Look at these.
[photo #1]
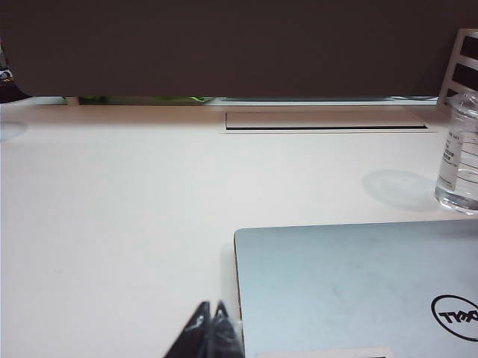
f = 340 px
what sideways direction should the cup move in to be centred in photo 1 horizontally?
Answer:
Left.
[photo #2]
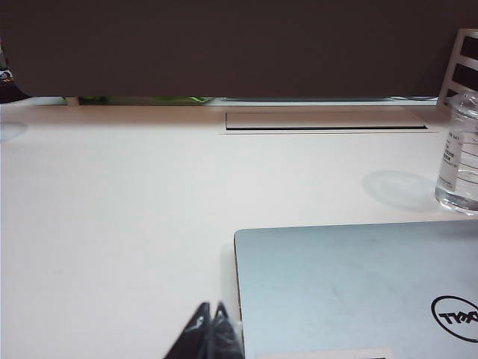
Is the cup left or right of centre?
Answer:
Right.
